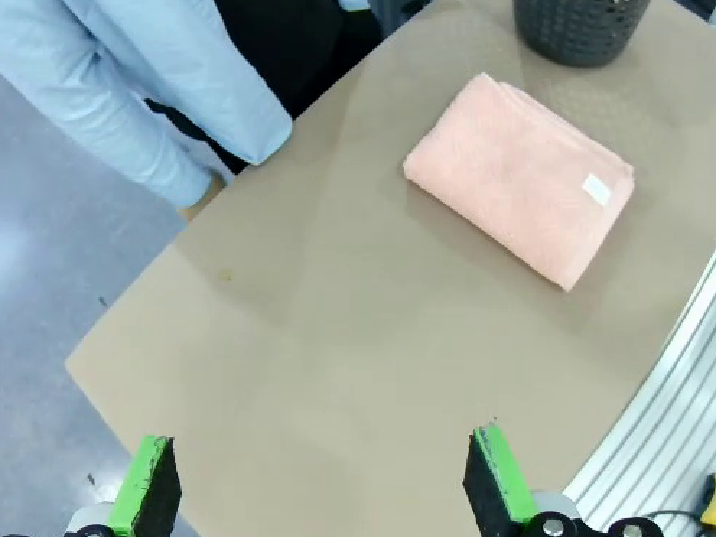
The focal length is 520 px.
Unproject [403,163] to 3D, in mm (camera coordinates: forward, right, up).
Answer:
(667, 59, 135)

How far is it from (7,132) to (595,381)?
102.89 inches

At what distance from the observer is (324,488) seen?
1.868 ft

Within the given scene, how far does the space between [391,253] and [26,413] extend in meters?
1.593

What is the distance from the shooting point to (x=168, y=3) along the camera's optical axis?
464 millimetres

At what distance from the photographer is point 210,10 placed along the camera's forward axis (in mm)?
520

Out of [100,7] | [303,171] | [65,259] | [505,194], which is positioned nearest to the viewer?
[100,7]

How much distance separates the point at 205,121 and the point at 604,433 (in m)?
0.612

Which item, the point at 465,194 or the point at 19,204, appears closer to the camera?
the point at 465,194

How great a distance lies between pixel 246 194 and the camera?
2.377 feet

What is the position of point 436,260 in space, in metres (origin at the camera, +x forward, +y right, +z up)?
(0.658, 0.100, 0.010)

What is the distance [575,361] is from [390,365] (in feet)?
0.743

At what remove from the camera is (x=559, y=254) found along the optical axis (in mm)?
589

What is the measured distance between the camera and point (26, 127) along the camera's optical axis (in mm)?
2071

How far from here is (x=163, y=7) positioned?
1.521ft

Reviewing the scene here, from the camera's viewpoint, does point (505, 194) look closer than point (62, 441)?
Yes

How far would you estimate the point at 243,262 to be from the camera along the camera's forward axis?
26.98 inches

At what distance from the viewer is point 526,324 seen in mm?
616

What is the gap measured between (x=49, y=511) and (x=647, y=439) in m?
1.742

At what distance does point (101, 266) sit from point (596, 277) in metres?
1.647

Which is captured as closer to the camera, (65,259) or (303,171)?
(303,171)

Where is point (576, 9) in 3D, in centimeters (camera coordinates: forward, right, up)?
(62.6, 30.7, 36.2)

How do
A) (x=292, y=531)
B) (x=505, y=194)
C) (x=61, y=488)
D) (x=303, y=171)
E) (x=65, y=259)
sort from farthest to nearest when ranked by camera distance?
(x=65, y=259) → (x=61, y=488) → (x=303, y=171) → (x=505, y=194) → (x=292, y=531)
